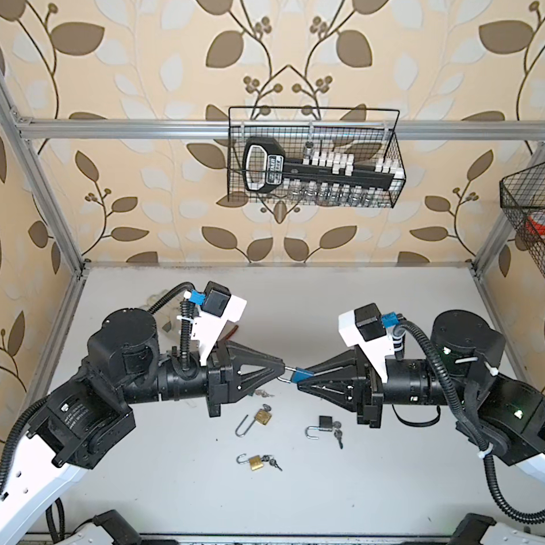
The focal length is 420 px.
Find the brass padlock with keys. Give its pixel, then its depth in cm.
(255, 462), 86.2 cm
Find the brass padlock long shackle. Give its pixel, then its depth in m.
(263, 415), 0.933 m
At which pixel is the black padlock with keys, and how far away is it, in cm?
(325, 422), 91.5 cm
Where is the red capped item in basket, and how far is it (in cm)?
(540, 223), 89.2 cm
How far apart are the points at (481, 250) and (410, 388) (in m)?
0.891
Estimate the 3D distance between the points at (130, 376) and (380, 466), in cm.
61.7
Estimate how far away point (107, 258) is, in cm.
126.1
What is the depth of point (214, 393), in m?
0.475
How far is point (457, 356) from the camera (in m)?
0.445
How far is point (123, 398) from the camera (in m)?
0.453
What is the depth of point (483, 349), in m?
0.431
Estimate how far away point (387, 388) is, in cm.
50.4
